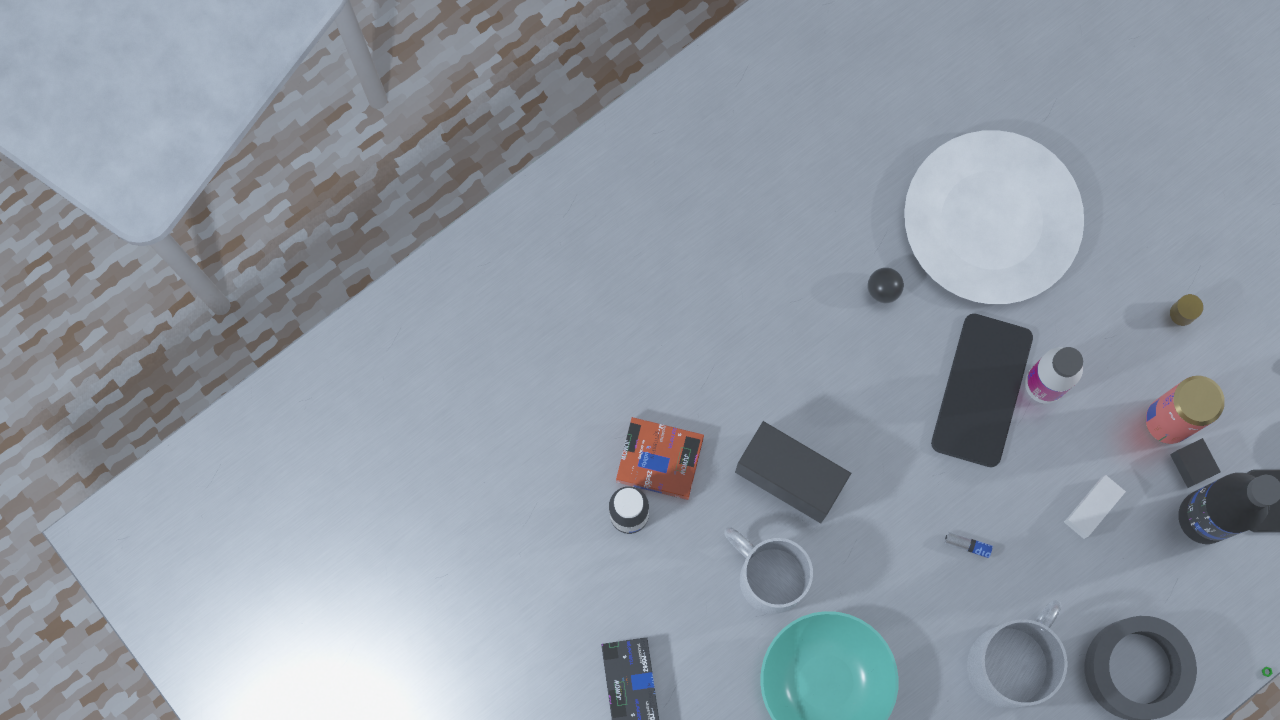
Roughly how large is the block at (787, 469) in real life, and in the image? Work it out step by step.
Real size ≈ 10.7 cm
Endpoints: (748, 446), (836, 498)
Apparent size = √((836 - 748)² + (498 - 446)²) = 102 px
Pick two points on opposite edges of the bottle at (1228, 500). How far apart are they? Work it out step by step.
Real size ≈ 5.8 cm
Endpoints: (1219, 479), (1241, 532)
Apparent size = √((1241 - 1219)² + (532 - 479)²) = 57 px
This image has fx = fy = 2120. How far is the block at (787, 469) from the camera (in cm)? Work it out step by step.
Distance from the camera = focal length · real size / apparent size = 2120 · 10.7 / 102 = 222.4 cm
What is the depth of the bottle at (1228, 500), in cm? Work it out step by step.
Distance from the camera = focal length · real size / apparent size = 2120 · 5.8 / 57 = 215.7 cm
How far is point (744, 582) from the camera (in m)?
2.214
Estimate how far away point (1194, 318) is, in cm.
231.5
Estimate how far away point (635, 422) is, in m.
2.304
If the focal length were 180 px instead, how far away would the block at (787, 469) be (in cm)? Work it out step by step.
Distance from the camera = focal length · real size / apparent size = 180 · 10.7 / 102 = 18.9 cm
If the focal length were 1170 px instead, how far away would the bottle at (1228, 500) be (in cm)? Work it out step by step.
Distance from the camera = focal length · real size / apparent size = 1170 · 5.8 / 57 = 119.1 cm
